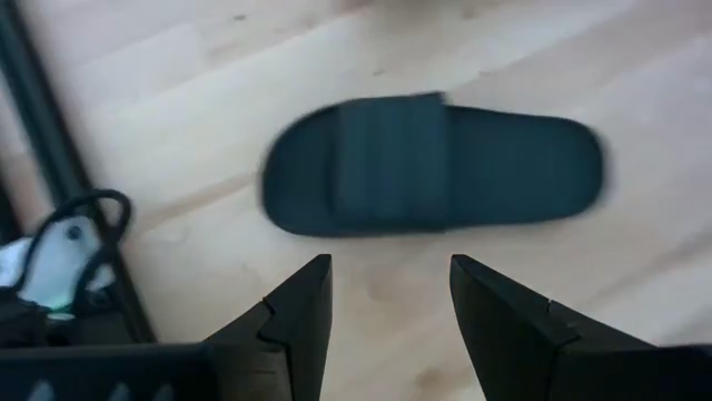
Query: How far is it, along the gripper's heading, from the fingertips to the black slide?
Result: about 108 millimeters
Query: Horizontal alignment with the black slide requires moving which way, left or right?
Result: right
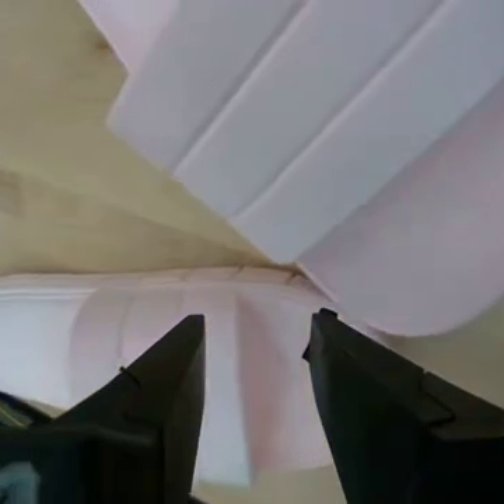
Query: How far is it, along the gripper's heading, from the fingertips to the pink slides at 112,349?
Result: about 60 millimeters
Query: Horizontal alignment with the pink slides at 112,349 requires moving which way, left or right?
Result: left
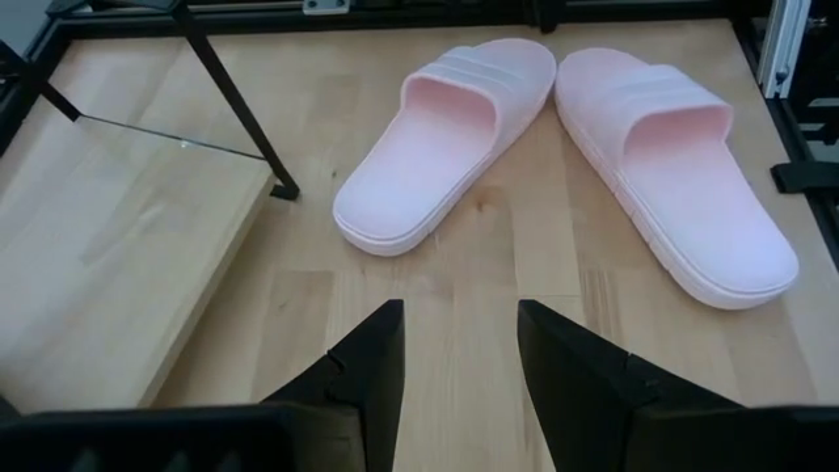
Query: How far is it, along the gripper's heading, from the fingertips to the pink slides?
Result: about 261 millimeters
